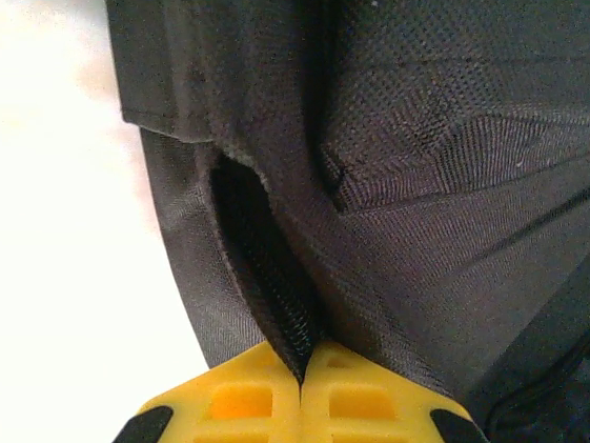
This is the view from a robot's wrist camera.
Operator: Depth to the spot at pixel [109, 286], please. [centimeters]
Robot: 20.4 centimeters
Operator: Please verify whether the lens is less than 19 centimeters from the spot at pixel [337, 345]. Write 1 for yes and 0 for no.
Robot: 1
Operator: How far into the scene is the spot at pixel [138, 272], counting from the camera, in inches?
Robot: 8.2 inches
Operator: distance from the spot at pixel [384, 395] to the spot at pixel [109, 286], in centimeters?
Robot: 17.1 centimeters
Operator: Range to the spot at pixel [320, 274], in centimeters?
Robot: 8.3 centimeters
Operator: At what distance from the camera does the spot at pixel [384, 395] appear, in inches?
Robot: 2.8 inches
